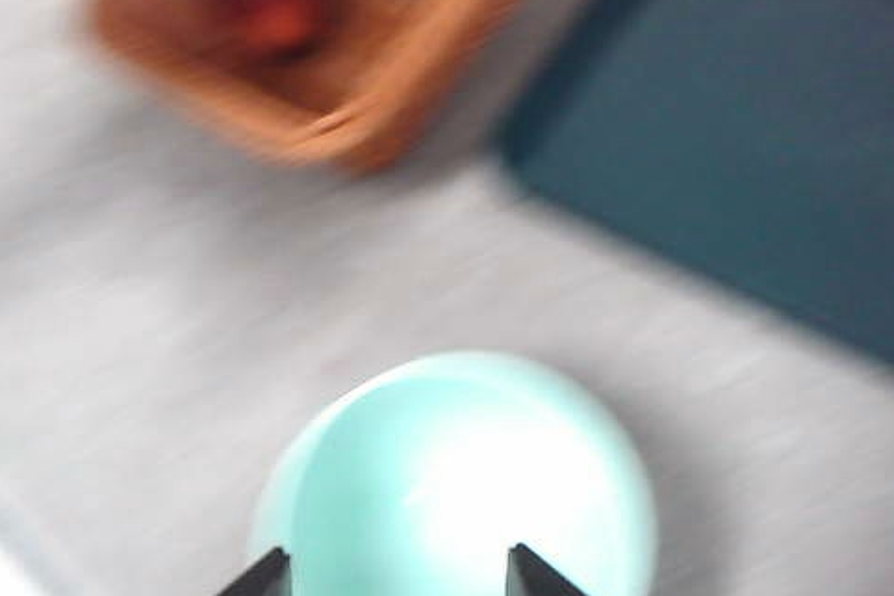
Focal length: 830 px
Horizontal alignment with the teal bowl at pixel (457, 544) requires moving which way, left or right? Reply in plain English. Horizontally, the teal bowl is offset from the gripper to the right.
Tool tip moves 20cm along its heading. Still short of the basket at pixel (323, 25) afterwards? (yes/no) yes
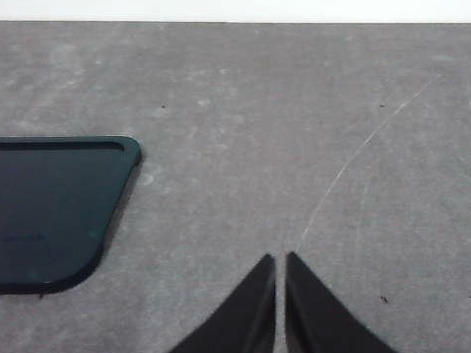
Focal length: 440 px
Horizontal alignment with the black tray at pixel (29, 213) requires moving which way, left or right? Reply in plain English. Horizontally, the black tray at pixel (29, 213) is offset from the gripper to the left.
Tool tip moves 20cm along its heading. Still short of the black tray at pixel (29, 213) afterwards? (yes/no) no
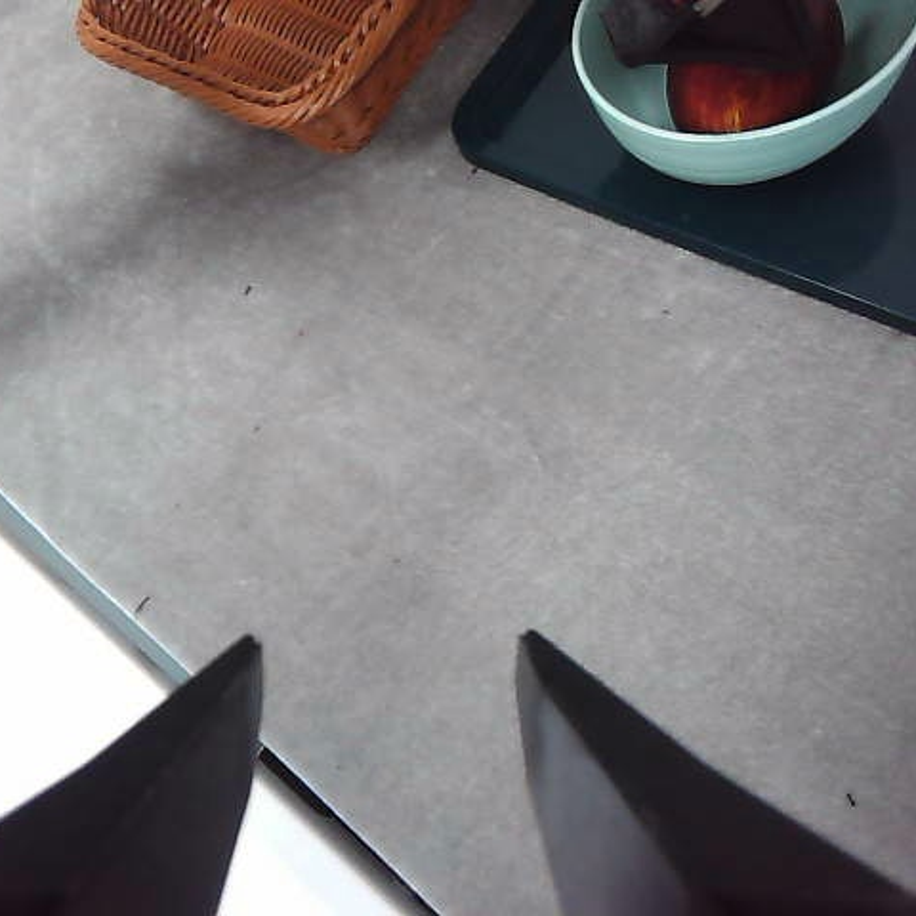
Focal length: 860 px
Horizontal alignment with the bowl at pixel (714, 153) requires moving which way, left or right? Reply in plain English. Horizontally, the bowl at pixel (714, 153) is offset from the gripper to the right.
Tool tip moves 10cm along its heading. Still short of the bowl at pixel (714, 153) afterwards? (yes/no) yes
